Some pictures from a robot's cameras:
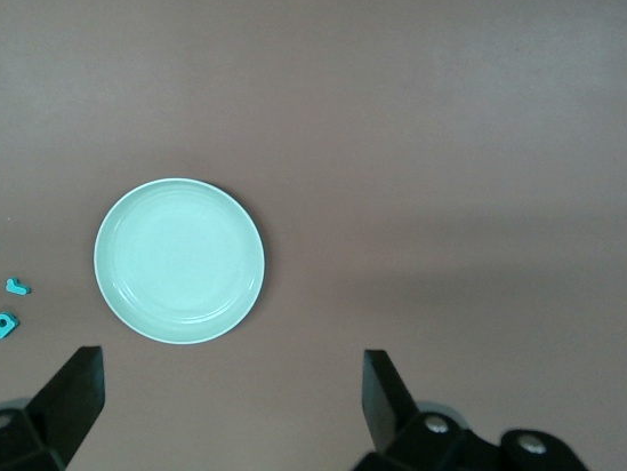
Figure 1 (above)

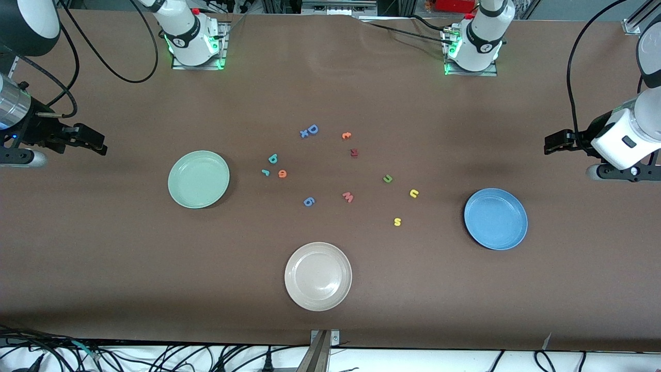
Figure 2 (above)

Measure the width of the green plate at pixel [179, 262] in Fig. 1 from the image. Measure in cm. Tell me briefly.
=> Just about 19.9 centimeters.
